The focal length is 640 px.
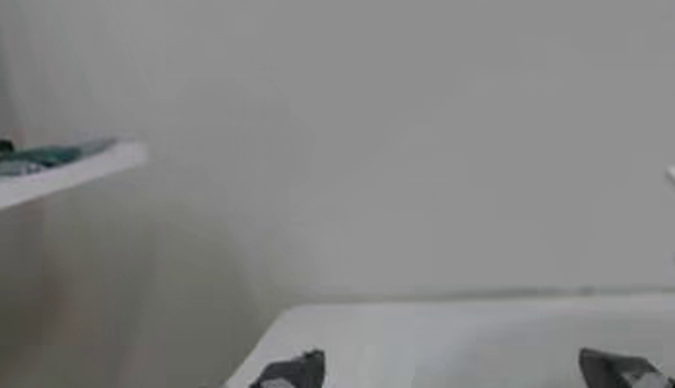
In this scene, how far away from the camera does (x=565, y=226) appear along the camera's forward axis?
0.679m

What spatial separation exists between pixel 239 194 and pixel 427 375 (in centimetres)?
33.3

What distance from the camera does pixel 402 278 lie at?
74.3 centimetres

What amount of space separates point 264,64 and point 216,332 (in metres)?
0.340

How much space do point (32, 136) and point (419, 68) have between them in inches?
19.09

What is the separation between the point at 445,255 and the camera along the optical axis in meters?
0.724

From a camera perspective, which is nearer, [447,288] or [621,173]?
[621,173]

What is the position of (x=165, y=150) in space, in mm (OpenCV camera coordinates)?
(-200, -51, 788)

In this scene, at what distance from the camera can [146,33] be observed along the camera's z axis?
762mm

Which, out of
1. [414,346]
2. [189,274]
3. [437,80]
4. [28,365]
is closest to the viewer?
[414,346]

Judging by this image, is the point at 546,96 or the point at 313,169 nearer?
the point at 546,96

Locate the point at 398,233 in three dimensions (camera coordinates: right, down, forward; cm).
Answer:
(7.2, 4.6, 73.3)

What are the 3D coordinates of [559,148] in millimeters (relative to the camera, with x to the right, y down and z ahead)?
(238, -49, 663)

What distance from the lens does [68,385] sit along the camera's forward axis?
35.70 inches

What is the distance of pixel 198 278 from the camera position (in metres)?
0.816

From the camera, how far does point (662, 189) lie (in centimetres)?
64.2

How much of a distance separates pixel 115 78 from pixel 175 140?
0.324ft

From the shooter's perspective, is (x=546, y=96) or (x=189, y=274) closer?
(x=546, y=96)

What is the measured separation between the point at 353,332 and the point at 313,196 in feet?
0.558

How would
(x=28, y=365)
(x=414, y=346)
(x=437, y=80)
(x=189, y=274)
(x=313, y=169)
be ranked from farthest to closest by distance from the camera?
1. (x=28, y=365)
2. (x=189, y=274)
3. (x=313, y=169)
4. (x=437, y=80)
5. (x=414, y=346)

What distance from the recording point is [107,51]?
77.9cm

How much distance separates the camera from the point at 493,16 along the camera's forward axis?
0.652m

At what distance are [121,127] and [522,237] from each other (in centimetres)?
48.8
